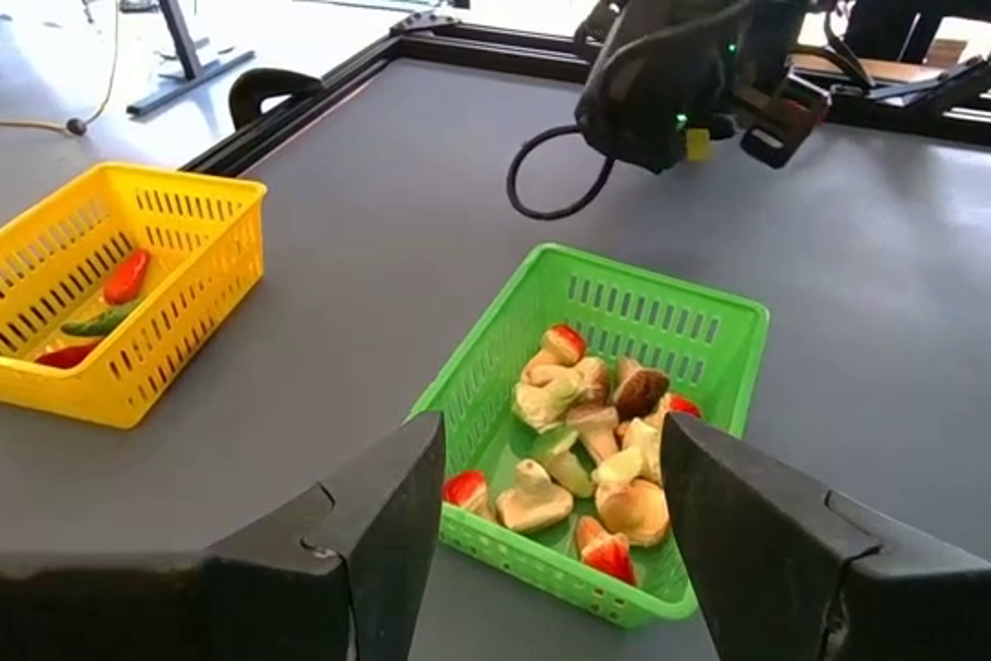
sensor-to-green basket at (716, 322) distance = 10.8 inches
lateral move to align with the yellow basket at (94, 285) = left by 10.1 inches
end effector advance needed to reach the yellow basket at (94, 285) = 9.6 inches
